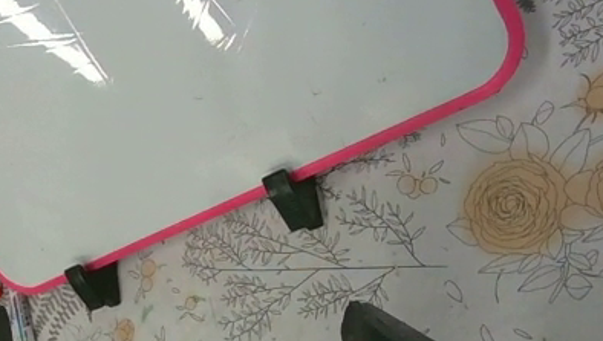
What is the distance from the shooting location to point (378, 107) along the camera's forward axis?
303 mm

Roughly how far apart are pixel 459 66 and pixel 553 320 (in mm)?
107

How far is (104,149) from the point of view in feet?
1.14

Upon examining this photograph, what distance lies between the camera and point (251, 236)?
36.4 cm

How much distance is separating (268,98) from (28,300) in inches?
10.53

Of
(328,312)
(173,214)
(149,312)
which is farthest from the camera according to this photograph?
(149,312)

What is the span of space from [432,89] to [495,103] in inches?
1.41

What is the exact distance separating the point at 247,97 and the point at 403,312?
0.12m

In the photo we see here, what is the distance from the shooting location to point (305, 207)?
1.071ft

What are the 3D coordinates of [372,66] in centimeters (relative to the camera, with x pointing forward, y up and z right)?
(29.4, 4.3, 2.8)

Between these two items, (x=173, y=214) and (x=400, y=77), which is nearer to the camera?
(x=400, y=77)

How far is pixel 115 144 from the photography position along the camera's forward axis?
34.3 cm

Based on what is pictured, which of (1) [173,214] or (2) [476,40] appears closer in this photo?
(2) [476,40]

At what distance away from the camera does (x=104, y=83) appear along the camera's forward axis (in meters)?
0.33

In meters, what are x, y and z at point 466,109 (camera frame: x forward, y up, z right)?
(0.319, 0.027, 0.072)

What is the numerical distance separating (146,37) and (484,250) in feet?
0.58

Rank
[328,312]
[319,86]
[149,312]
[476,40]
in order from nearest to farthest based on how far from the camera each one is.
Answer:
[476,40] → [319,86] → [328,312] → [149,312]

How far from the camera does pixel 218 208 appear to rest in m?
0.35

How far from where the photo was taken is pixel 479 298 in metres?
0.29

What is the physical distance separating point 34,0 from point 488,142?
22.0cm

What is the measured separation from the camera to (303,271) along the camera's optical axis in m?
0.34

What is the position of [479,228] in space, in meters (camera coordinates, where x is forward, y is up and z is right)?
(0.302, -0.026, 0.075)

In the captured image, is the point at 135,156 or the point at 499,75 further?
the point at 135,156
